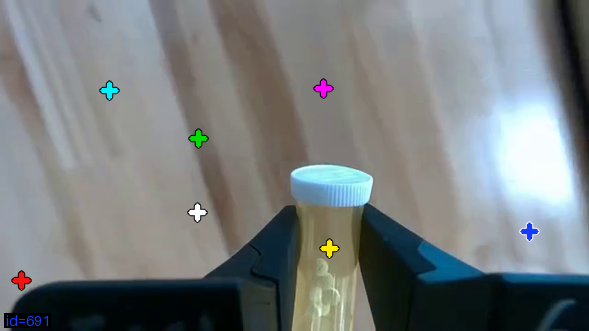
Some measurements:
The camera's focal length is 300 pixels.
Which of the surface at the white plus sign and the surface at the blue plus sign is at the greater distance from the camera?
surface at the blue plus sign
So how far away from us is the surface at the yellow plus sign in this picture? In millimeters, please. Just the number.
93
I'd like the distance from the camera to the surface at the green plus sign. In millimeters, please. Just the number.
231
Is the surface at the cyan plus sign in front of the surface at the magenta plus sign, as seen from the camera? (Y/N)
Y
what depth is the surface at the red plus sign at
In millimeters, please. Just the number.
199
